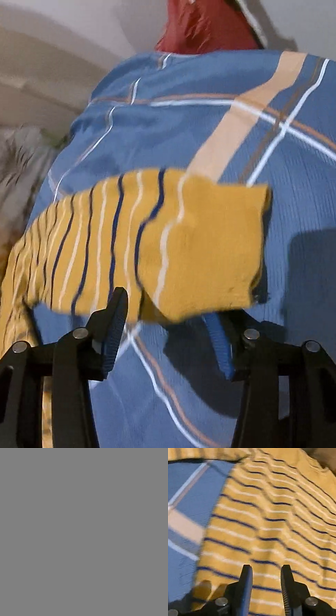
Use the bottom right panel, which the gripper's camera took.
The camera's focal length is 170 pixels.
I need to know which of point (255, 534) and point (335, 582) is farther from the camera.
=> point (335, 582)
Let me know the depth of the yellow sweater located at (281, 517). (Unit: mm)
=> 288 mm
Between point (281, 504) and point (281, 606), which is at greater depth?
=> point (281, 504)
How far into the scene is point (189, 453), counting from the camera? (Unit: mm)
=> 248 mm
How much distance separates the camera from point (297, 541)? (Unit: mm)
=> 293 mm
How far away does point (274, 522) sit from the point where this was shot? (Unit: mm)
=> 283 mm
